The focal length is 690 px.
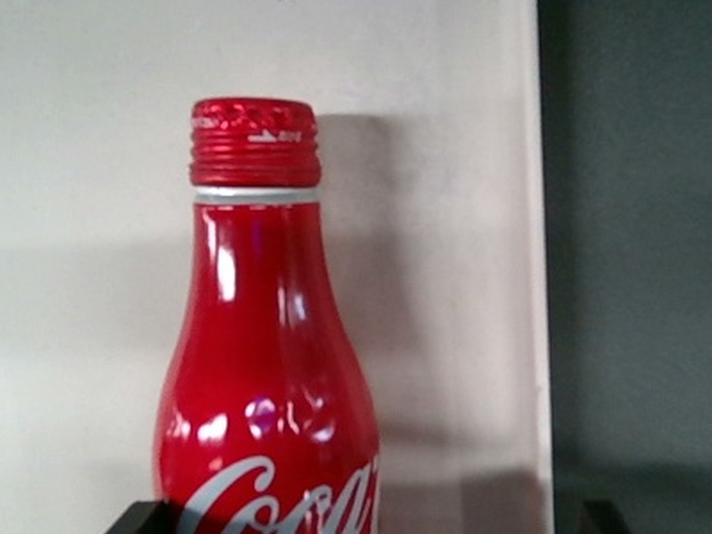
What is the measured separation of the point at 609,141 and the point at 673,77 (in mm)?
20

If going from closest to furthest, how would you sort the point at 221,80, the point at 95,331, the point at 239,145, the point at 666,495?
the point at 239,145, the point at 666,495, the point at 221,80, the point at 95,331

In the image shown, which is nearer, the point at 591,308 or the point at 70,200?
the point at 591,308

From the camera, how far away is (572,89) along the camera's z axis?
16.1 cm

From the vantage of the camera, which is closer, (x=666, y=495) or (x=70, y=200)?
(x=666, y=495)

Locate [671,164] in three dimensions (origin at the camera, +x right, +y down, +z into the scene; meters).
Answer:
(0.074, -0.024, 0.155)

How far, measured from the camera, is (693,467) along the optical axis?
0.529 ft

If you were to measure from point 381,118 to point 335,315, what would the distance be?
0.054m

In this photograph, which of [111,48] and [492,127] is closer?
[492,127]

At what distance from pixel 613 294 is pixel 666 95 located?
1.91 inches

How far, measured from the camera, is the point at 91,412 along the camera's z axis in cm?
21.1

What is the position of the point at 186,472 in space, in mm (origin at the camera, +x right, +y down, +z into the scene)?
(-34, 41, 139)

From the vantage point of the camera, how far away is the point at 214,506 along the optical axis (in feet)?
0.448

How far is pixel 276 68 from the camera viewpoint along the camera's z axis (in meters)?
0.182

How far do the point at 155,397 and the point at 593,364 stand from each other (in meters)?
0.124

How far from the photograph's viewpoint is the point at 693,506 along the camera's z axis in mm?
163

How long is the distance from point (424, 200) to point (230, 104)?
2.17 inches

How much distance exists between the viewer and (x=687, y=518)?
163 mm

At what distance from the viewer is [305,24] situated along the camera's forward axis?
178 millimetres

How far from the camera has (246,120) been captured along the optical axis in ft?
0.461

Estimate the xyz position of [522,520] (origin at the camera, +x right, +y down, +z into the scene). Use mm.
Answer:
(43, 66, 174)

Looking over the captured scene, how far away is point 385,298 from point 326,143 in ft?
0.141

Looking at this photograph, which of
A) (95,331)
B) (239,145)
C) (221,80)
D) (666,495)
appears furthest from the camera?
(95,331)
